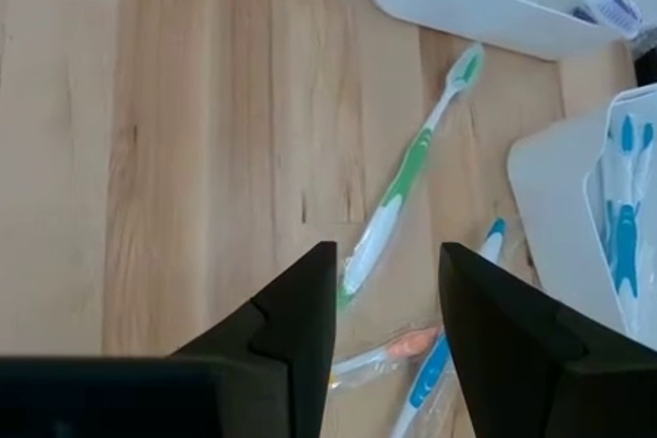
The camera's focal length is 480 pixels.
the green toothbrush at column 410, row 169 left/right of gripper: right
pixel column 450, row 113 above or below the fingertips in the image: above
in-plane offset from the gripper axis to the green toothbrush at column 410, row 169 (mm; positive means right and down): [30, 38]
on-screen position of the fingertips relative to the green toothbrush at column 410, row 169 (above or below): below
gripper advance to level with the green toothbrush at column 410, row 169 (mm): 172
